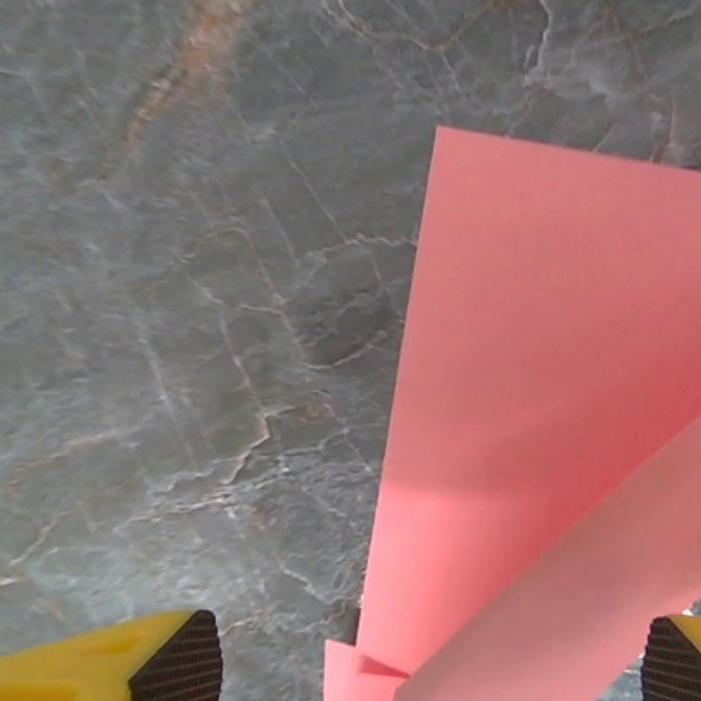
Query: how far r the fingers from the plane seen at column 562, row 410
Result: 4.3 cm.
